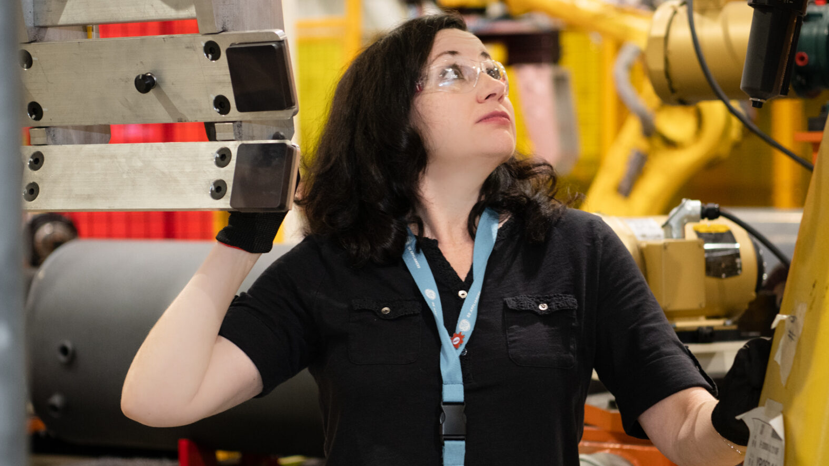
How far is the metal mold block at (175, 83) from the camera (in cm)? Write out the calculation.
Opposite edges: (21, 87), (292, 73)
Real size ≈ 35.7 cm
Size in pixels = √((292 − 21)² + (87 − 73)²) = 271 px
Focal length ≈ 1150 px
Distance = focal length × real size ÷ size in pixels = 1150 × 35.7 ÷ 271 = 151.5 cm
